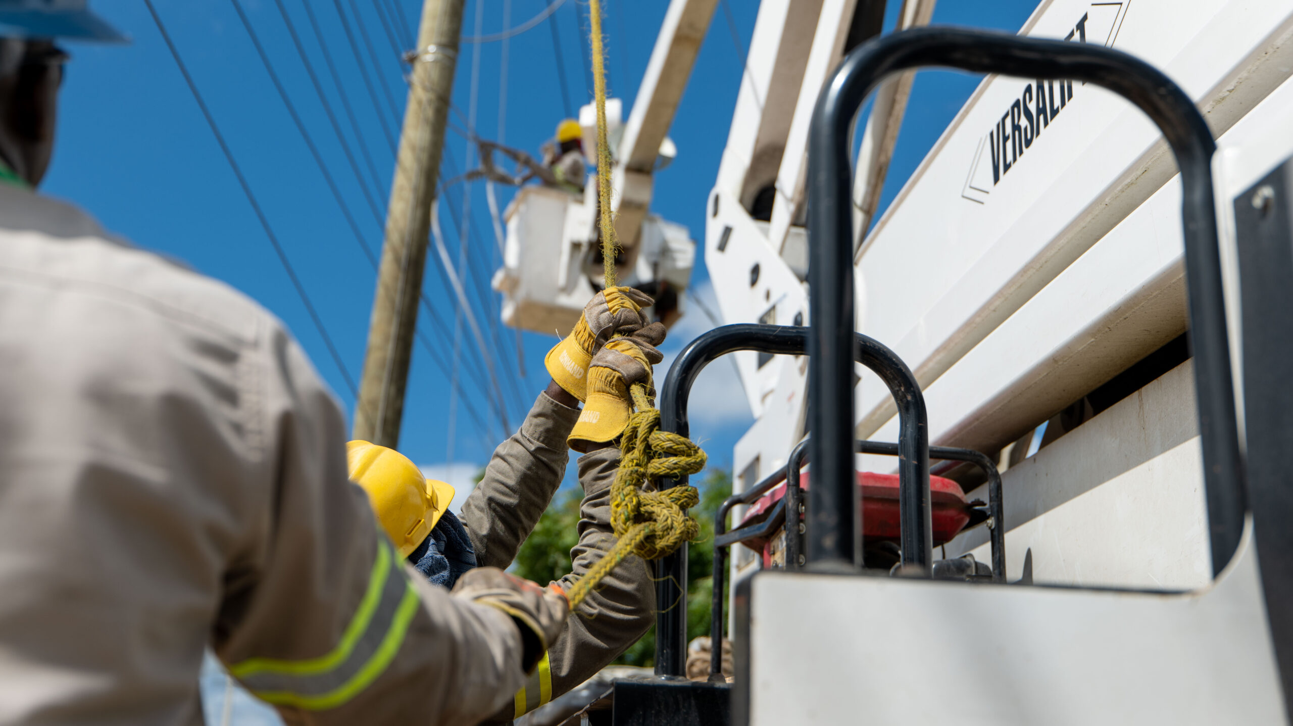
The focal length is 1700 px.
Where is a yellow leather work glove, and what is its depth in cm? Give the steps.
Position in the image: (615, 386)
Edge pixels: (578, 450), (653, 323)
Size in pixels = √((653 − 578)² + (450 − 323)²) = 147 px
True size ≈ 22.2 cm
Depth = focal length × true size / size in pixels = 1700 × 22.2 / 147 = 256.7 cm
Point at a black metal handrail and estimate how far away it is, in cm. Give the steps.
Position in the image: (839, 252)
Edge pixels: (808, 144), (1231, 381)
Size in pixels = √((1231 − 808)² + (381 − 144)²) = 485 px
True size ≈ 49.9 cm
Depth = focal length × true size / size in pixels = 1700 × 49.9 / 485 = 174.9 cm
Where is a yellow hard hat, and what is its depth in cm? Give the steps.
Position in the image: (398, 493)
Edge pixels: (354, 441), (430, 533)
Size in pixels = √((430 − 354)² + (533 − 441)²) = 119 px
True size ≈ 18.9 cm
Depth = focal length × true size / size in pixels = 1700 × 18.9 / 119 = 270.0 cm
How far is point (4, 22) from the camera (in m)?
1.709
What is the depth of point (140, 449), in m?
1.607
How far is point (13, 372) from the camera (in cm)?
158.7
